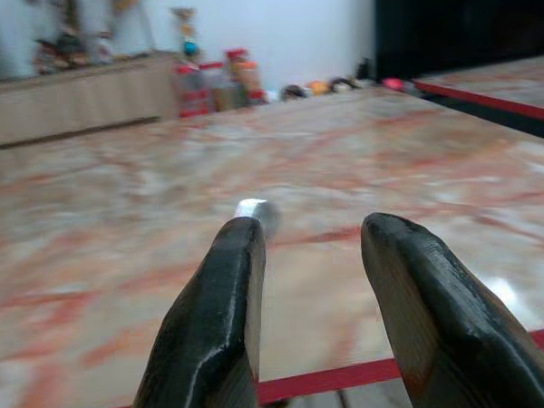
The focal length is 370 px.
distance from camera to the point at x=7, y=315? Somewhere near 31.3 centimeters.
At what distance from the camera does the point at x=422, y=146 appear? I'd say 54.0 centimeters.
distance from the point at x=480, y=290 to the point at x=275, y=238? I get 30.0 centimeters.
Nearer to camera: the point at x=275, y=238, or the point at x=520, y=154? It's the point at x=275, y=238.
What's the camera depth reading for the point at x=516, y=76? Looks like 88.2 centimeters.
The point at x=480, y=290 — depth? It's roughly 6.4 centimeters from the lens.
